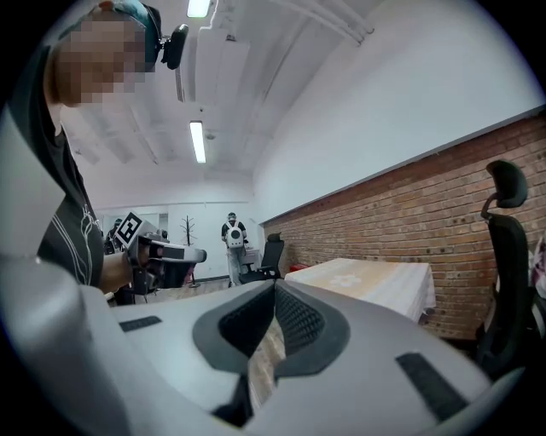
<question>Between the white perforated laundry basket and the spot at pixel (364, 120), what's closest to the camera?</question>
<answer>I don't see a white perforated laundry basket.</answer>
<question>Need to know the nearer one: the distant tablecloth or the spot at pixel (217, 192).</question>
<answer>The distant tablecloth, I think.</answer>
